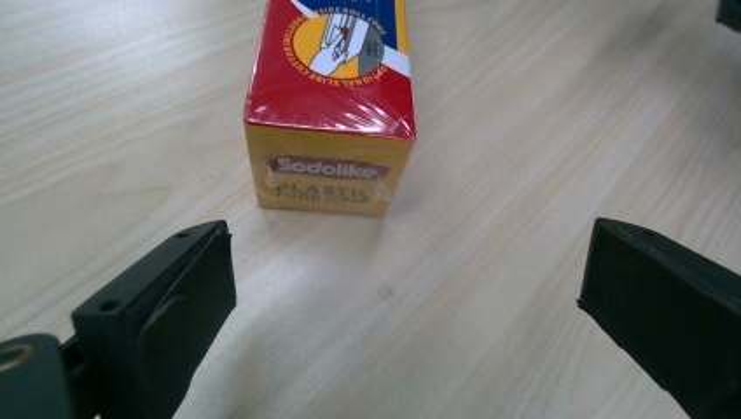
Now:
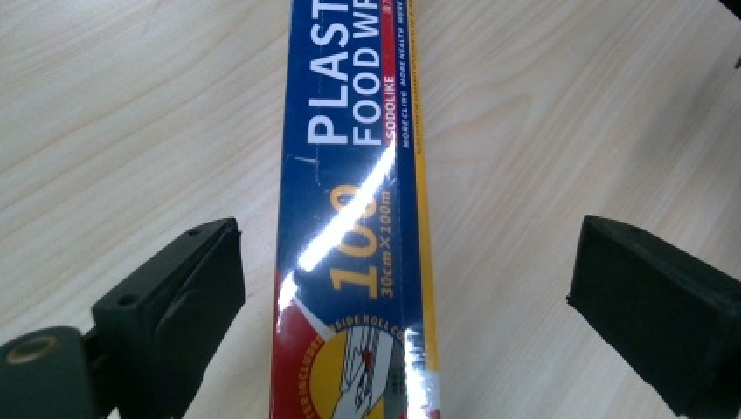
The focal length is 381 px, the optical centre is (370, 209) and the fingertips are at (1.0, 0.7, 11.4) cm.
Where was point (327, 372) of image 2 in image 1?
[309, 35]
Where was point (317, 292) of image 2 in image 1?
out of view
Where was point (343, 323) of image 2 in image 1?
[325, 10]
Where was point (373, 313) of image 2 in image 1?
[351, 7]
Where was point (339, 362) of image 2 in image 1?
[320, 31]
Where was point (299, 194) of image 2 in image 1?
out of view
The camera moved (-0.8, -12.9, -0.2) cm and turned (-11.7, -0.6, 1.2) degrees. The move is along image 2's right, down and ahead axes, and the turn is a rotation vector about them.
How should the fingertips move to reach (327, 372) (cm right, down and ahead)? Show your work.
Same point in image 1: (309, 35)
Lens distortion: small
Corrected for the turn = (309, 35) rotated by (11.7, 0.6, -1.2) degrees = (301, -68)
Shift in y = -68 - 372 = -440 px
Pixels from centre = -68 - 209 = -277 px
Depth = (focal length * move down - pixels from centre * move ahead) / shift = (381 * (-12.9) - (-277) * (-0.2)) / (-440) = (-4914.9 - 55.4) / (-440) = -4970.3 / (-440) = 11.3 cm
Right of the camera = (x - centre x) * depth / focal length = (327 - 370) * 11.3 / 381 = -1.3 cm
Down from the camera = (y - centre y) * depth / focal length = (372 - 209) * 11.3 / 381 = 4.8 cm
Offset = (right, down, depth) - fingertips = (-1.3, 4.8, 11.3) - (1.0, 0.7, 11.4) = (-2.3, 4.1, -0.1) cm
Between the fingers? no
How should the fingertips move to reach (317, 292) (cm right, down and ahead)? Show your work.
Same point in image 1: out of view, so can't triangulate
Estimated depth ≈ 11.5 cm
Right of the camera = (x - centre x) * depth / focal length = (317 - 370) * 11.5 / 381 = -1.6 cm
Down from the camera = (y - centre y) * depth / focal length = (292 - 209) * 11.5 / 381 = 2.5 cm
Offset = (right, down, depth) - fingertips = (-1.6, 2.5, 11.5) - (1.0, 0.7, 11.4) = (-2.6, 1.8, 0.1) cm
Between the fingers? maybe
